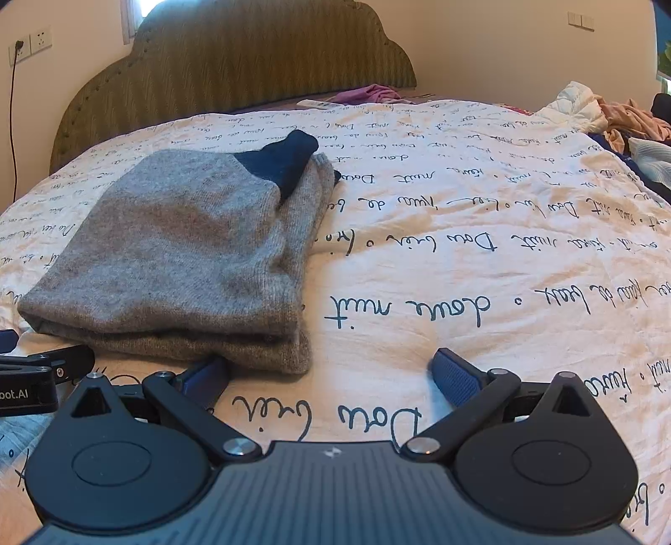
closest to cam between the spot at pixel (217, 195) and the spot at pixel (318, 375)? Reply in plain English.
The spot at pixel (318, 375) is in front.
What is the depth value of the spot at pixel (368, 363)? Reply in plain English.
134 millimeters or so.
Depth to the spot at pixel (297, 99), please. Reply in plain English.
Approximately 1250 millimeters.
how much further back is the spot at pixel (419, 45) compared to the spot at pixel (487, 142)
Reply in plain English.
Approximately 1223 millimeters.
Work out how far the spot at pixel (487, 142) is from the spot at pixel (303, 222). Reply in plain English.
About 400 millimeters, straight-line.
